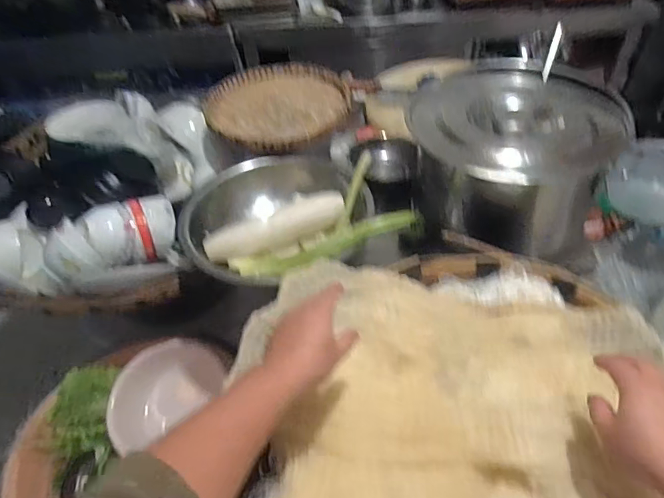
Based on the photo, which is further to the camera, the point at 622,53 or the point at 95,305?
the point at 622,53

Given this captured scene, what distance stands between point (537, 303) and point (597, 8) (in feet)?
4.870

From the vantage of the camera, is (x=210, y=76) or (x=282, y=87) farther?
(x=210, y=76)

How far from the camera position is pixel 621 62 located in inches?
65.79

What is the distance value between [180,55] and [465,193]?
47.96 inches

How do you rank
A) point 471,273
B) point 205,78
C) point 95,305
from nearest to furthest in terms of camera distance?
point 471,273, point 95,305, point 205,78

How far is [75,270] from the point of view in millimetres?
757

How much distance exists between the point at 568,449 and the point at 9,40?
77.36 inches

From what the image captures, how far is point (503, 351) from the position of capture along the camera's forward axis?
605 mm

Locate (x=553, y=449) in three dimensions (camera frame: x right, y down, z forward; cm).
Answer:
(23.4, 21.1, 47.6)

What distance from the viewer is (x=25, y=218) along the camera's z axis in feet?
2.766

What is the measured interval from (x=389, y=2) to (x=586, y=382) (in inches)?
57.66

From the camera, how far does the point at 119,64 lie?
5.321 feet

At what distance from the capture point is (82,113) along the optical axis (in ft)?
3.639

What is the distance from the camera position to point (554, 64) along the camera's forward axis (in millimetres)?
833

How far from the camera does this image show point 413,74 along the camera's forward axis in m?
1.159

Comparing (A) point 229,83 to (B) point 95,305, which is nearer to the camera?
(B) point 95,305

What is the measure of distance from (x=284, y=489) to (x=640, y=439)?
1.119 ft

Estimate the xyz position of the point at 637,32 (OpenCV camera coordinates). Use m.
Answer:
(1.085, -0.770, 1.589)

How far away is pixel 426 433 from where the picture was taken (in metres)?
0.526

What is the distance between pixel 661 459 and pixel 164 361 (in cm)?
85.3

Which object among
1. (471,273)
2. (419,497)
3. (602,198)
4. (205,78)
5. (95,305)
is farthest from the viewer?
(205,78)

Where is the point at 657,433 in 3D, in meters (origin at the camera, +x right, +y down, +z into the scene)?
(0.263, 0.149, 0.360)
